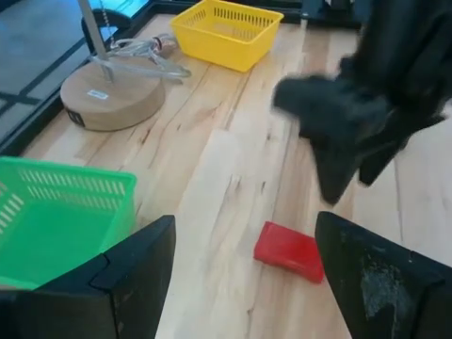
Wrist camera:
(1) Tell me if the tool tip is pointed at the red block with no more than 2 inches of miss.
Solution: no
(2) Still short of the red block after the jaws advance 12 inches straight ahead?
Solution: no
